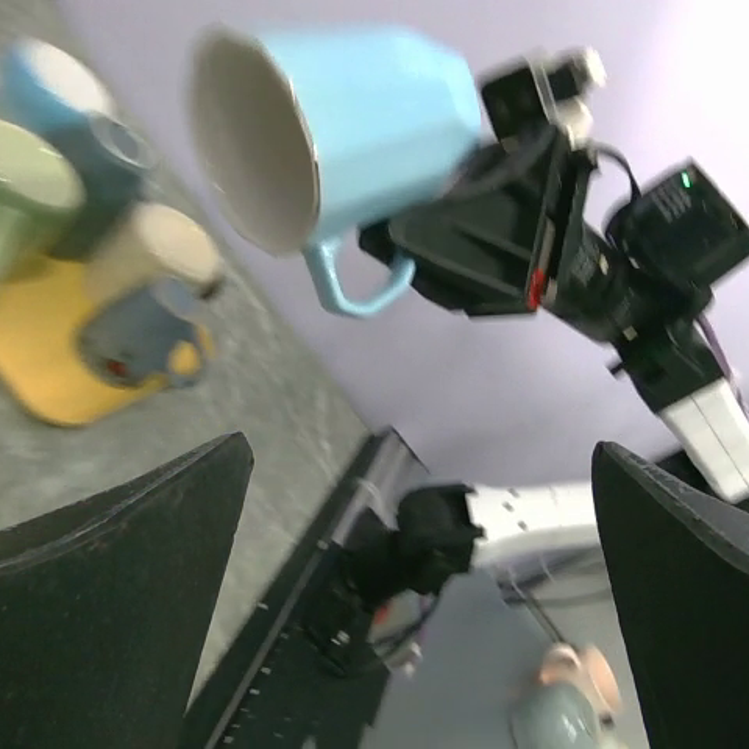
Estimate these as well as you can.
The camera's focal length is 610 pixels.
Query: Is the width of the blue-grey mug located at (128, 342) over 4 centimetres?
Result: Yes.
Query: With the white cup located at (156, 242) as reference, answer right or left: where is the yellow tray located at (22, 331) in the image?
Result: Left.
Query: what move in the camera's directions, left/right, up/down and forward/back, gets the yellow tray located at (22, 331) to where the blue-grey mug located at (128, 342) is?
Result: Right 6.9 centimetres, down 0.7 centimetres and forward 2.4 centimetres.
